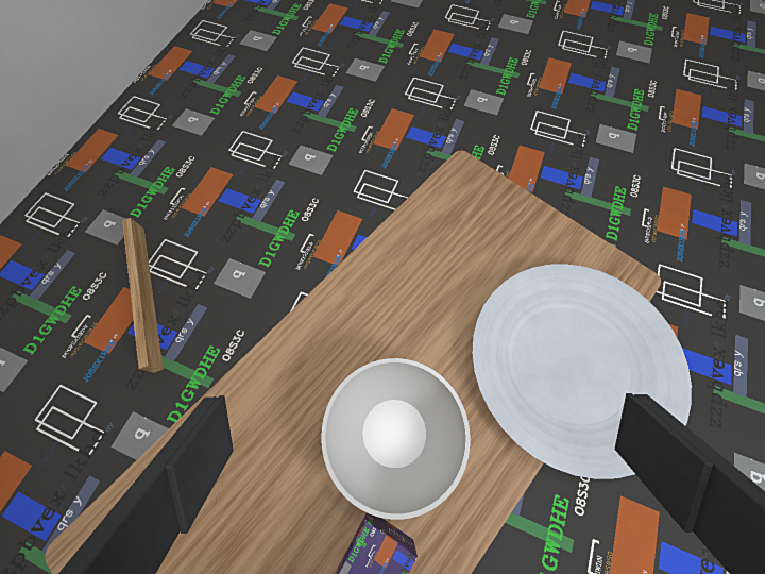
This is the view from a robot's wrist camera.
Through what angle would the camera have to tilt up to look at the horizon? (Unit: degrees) roughly 68 deg
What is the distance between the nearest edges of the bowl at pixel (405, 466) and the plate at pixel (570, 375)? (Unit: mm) roughly 32 mm
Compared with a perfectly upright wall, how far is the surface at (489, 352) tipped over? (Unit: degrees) roughly 68 deg
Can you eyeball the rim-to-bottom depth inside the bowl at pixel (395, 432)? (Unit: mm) roughly 44 mm
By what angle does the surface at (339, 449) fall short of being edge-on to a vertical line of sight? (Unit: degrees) roughly 30 deg
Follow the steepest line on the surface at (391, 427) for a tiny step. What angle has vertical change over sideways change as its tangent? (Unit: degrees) roughly 0 deg
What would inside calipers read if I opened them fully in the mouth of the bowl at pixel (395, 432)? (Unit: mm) roughly 112 mm
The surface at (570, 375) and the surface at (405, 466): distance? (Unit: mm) roughly 178 mm
